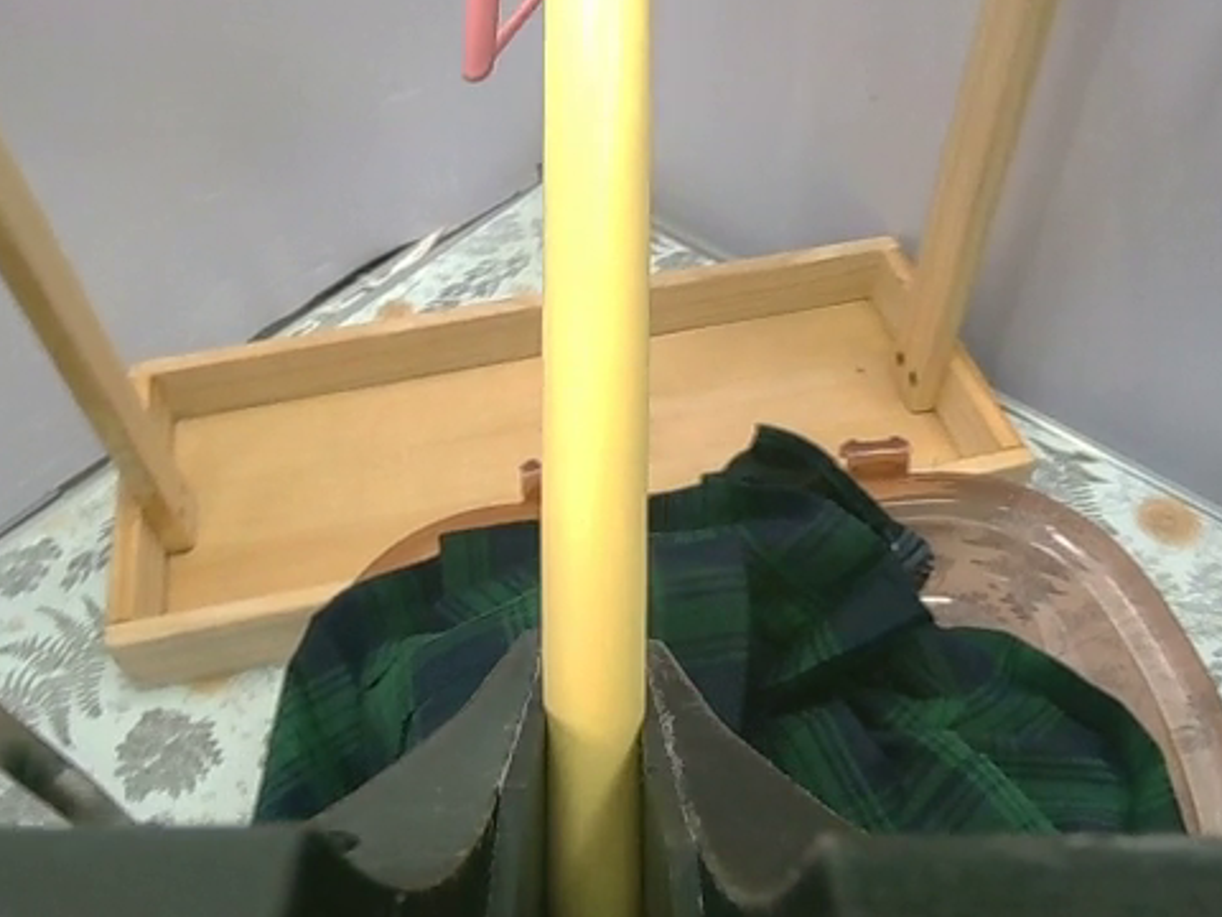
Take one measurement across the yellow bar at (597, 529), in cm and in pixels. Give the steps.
Physical size ≈ 1.1 cm
Opposite edges: (540, 529), (645, 530)
Size in pixels = √((645 - 540)² + (530 - 529)²) = 105 px
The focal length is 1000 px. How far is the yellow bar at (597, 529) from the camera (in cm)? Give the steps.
Distance from the camera = focal length · physical size / size in pixels = 1000 · 1.1 / 105 = 10.5 cm
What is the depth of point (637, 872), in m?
0.110
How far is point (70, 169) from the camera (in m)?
0.627
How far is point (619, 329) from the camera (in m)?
0.104
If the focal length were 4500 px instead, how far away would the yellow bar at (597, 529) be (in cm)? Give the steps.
Distance from the camera = focal length · physical size / size in pixels = 4500 · 1.1 / 105 = 47.1 cm
